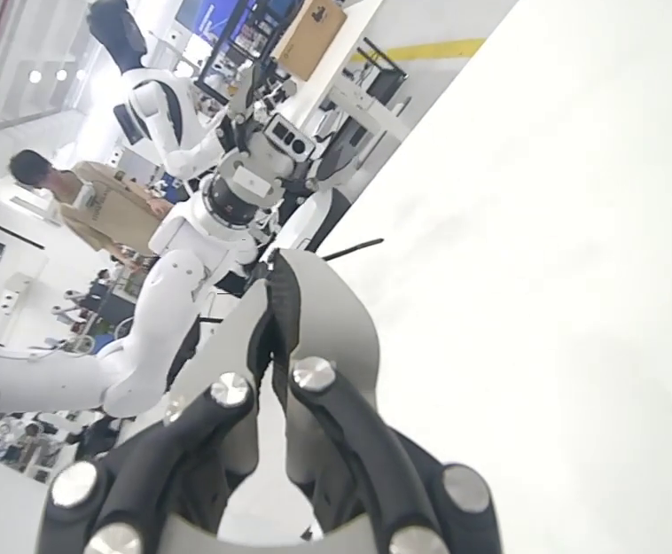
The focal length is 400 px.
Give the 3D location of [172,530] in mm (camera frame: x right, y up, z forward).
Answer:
(-26, -40, 60)

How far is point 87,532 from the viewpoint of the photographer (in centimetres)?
6.0

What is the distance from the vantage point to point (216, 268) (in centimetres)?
51.5

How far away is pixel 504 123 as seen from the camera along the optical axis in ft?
1.583

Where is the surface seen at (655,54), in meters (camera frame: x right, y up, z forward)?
(0.270, 0.190, 0.366)

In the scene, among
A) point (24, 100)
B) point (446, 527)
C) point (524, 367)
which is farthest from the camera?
point (24, 100)

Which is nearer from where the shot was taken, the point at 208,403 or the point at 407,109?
the point at 208,403

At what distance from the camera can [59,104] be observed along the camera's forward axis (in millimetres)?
4730

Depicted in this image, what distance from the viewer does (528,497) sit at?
0.280 metres

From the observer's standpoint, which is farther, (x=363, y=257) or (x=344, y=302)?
(x=363, y=257)

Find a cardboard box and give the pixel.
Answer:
[309, 34]

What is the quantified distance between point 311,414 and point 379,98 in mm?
2755

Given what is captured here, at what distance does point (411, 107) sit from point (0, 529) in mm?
2435

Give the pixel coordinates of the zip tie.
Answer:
[354,248]

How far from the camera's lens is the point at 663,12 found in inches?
14.90

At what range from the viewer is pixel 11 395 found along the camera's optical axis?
50.9cm

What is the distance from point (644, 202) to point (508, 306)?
0.400ft

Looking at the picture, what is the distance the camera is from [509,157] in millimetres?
452

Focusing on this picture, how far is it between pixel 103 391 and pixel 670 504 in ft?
2.246
